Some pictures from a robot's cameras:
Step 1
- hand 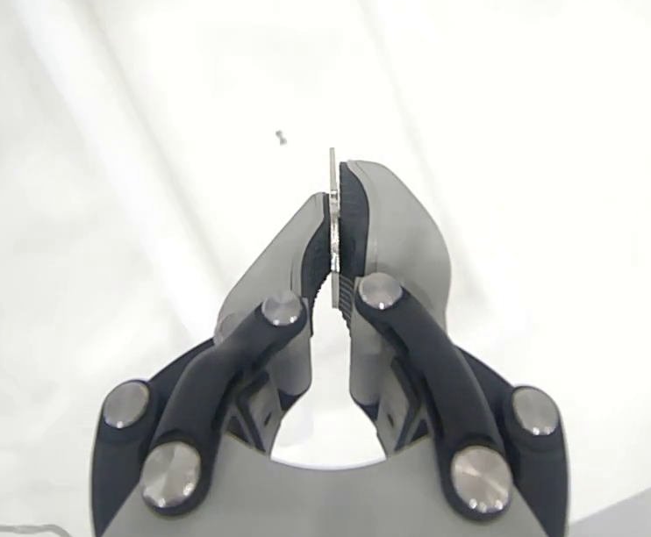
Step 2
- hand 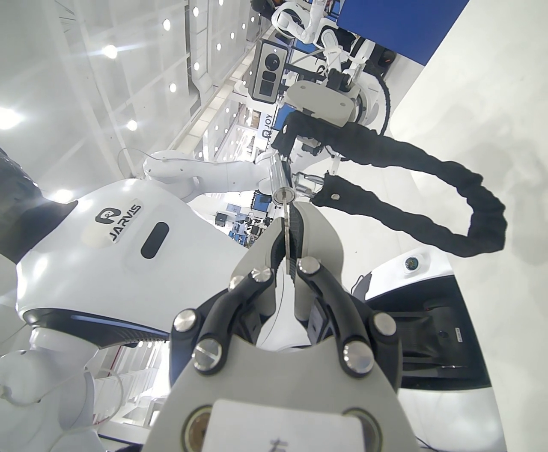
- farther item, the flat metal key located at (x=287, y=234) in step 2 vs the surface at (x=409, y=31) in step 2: the surface at (x=409, y=31) in step 2
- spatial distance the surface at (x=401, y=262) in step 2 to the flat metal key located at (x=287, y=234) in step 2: 77 centimetres
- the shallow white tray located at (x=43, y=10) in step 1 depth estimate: 15 centimetres
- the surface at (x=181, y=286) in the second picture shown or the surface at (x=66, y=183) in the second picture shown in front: the surface at (x=181, y=286) in the second picture shown
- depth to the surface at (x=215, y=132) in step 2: 556 centimetres
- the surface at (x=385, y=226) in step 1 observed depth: 10 centimetres
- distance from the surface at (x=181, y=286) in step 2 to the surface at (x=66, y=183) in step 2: 366 centimetres
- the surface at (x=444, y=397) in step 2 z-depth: 48 centimetres
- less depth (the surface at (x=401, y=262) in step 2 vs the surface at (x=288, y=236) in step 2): the surface at (x=288, y=236) in step 2
